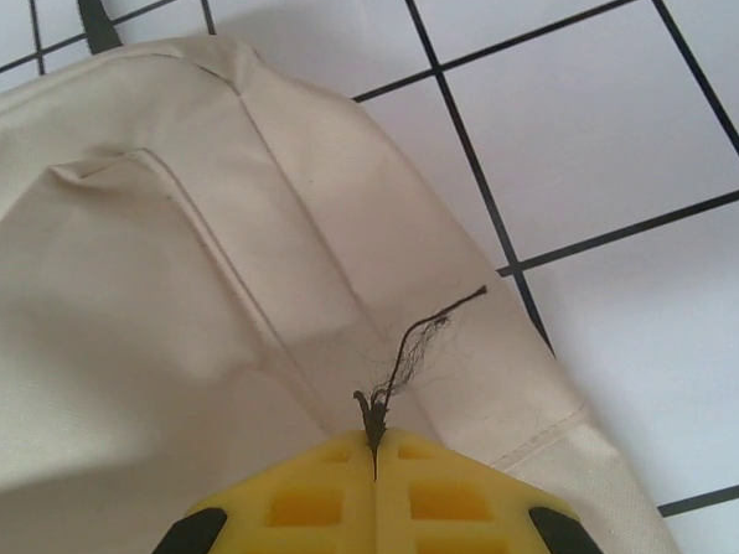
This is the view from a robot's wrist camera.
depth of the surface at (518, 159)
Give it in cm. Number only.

21.1

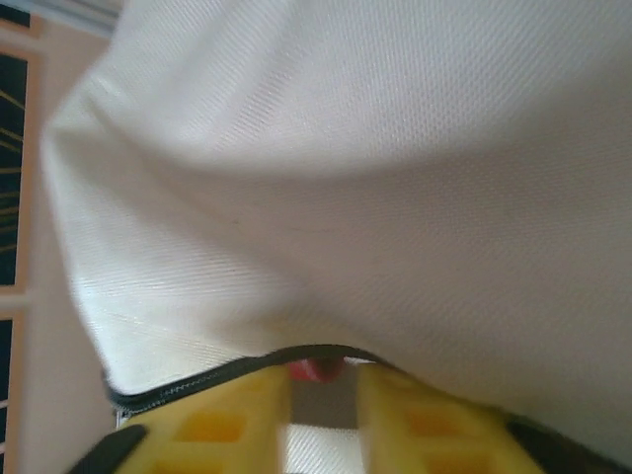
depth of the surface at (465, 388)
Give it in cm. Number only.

7.3

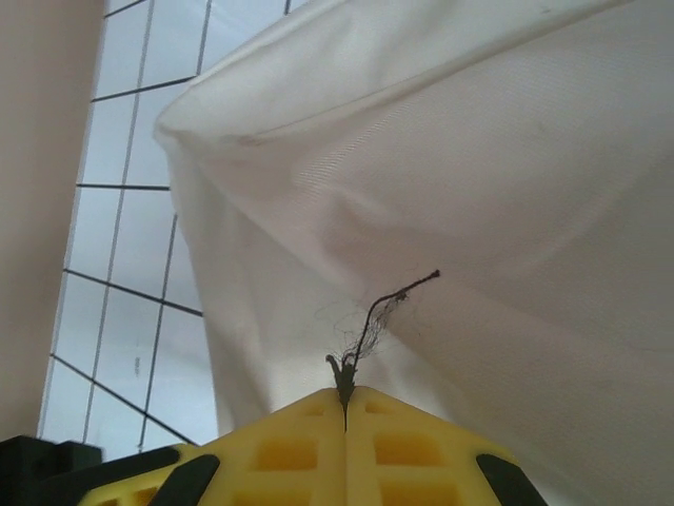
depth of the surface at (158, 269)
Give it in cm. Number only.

37.3

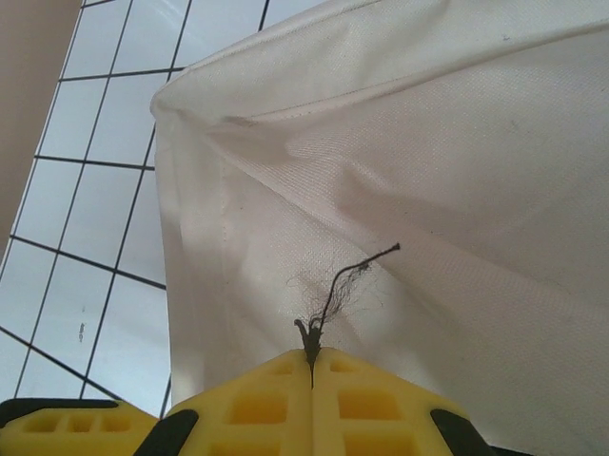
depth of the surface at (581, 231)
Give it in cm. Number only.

14.5

